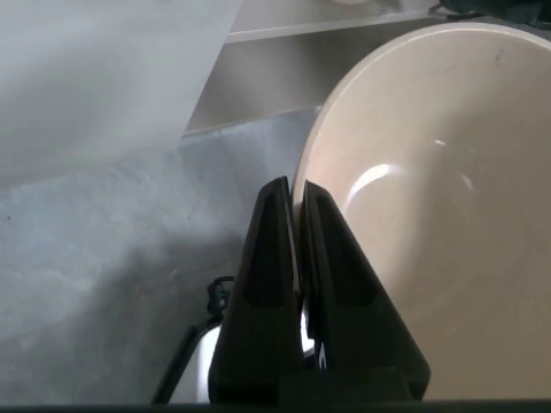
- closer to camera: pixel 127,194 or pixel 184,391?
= pixel 184,391
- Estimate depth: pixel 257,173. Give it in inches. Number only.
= 31.8
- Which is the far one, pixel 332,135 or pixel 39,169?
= pixel 39,169
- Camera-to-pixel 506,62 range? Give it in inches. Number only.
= 5.4
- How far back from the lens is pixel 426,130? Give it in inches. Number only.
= 6.4
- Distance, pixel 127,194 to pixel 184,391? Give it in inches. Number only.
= 14.9
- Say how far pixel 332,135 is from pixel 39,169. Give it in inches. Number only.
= 19.4
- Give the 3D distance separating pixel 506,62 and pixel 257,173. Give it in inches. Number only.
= 26.8
